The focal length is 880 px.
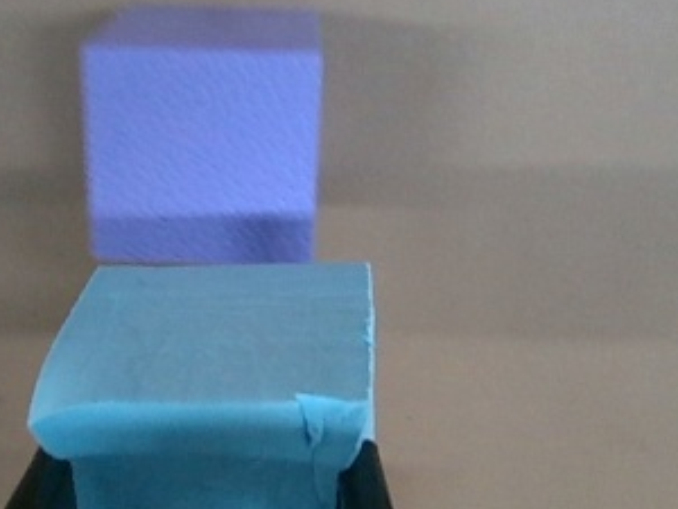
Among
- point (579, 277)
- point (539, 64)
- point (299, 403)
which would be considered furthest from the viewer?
point (579, 277)

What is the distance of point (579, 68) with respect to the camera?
0.914ft

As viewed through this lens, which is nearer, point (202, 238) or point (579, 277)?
point (202, 238)

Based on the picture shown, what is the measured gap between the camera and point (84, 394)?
6.00 inches

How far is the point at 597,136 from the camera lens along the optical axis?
289 millimetres

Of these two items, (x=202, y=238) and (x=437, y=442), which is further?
(x=437, y=442)

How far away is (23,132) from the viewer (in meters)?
0.284

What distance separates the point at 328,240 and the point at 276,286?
11.6 centimetres

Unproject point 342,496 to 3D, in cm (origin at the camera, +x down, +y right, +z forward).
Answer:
(3.8, 0.0, 14.5)

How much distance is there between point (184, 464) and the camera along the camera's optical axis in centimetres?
15.3

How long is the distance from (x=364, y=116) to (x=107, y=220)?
0.094 meters

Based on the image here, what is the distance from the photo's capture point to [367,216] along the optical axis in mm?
300

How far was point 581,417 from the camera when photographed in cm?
34.0

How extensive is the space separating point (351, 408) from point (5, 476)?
250 millimetres

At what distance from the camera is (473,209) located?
0.300 meters

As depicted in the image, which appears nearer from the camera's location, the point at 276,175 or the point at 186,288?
the point at 186,288

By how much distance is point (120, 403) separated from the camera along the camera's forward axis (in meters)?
0.150

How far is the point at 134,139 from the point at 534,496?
22.1 centimetres

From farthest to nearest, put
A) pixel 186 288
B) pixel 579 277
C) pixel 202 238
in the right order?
1. pixel 579 277
2. pixel 202 238
3. pixel 186 288

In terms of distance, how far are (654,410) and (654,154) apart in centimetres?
10.1

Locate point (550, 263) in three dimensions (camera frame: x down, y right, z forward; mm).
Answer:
(2, 72, 310)

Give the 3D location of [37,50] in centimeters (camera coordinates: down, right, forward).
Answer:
(-6.6, -9.8, 27.2)

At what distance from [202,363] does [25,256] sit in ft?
0.551
